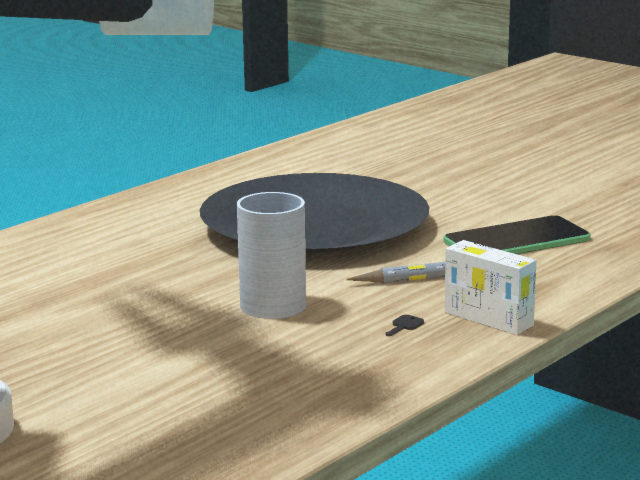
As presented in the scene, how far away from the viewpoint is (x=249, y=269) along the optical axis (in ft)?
4.657

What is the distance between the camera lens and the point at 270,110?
4.466 metres

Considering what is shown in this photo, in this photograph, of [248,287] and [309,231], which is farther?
[309,231]

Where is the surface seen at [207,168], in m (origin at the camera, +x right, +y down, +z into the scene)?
(-0.144, -0.092, 1.884)

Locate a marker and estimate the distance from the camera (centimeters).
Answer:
[403, 273], 150.8 centimeters

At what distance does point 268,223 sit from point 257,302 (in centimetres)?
8.4

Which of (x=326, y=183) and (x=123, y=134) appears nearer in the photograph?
(x=326, y=183)

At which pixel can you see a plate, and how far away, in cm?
[328,208], 172.1 cm

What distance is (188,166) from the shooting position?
3.947 m

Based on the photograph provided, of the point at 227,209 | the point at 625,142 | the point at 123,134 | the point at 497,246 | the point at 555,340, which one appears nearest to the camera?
the point at 555,340

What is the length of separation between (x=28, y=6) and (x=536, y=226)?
2.367 ft

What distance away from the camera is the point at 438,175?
6.058ft

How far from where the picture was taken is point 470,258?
1.398 m

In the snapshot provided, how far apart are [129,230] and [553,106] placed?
0.756 m

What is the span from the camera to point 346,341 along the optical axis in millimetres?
1378

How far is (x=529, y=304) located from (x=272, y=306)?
0.247 meters

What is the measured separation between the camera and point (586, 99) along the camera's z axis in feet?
7.153

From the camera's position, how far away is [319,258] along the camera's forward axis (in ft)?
5.186

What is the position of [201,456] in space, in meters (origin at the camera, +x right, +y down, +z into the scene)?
(-0.095, 0.173, 1.174)
